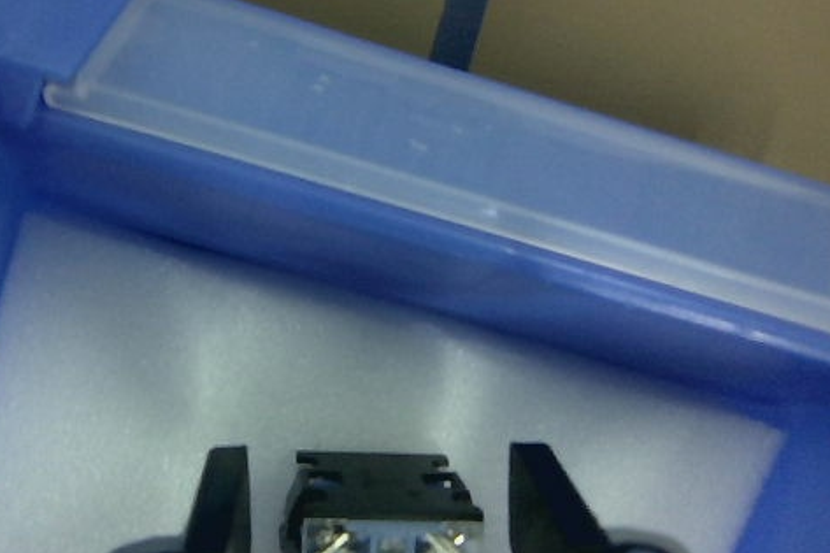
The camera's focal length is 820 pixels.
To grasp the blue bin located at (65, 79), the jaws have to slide left.
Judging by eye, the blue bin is 12.6 cm from the camera.
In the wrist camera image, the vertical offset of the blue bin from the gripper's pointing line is 7.9 cm up.
